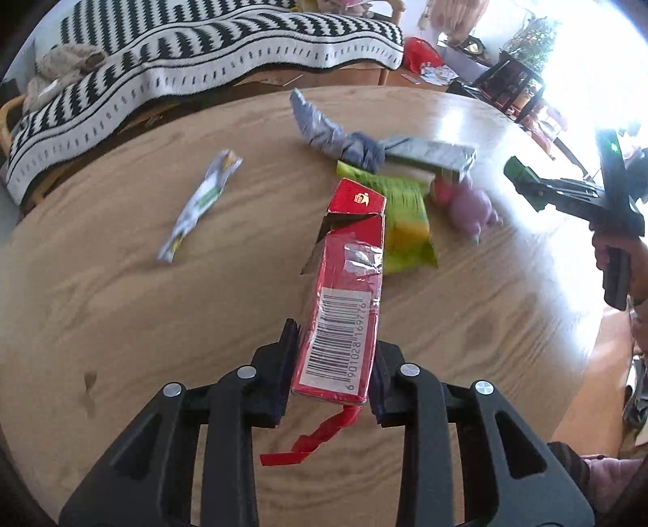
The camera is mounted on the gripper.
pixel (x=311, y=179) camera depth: 22 cm
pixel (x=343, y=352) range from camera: 8 cm
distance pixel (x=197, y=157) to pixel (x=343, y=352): 24 cm
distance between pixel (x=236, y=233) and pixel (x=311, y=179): 8 cm
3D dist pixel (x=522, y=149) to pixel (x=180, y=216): 60 cm
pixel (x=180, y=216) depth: 17 cm
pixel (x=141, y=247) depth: 17 cm
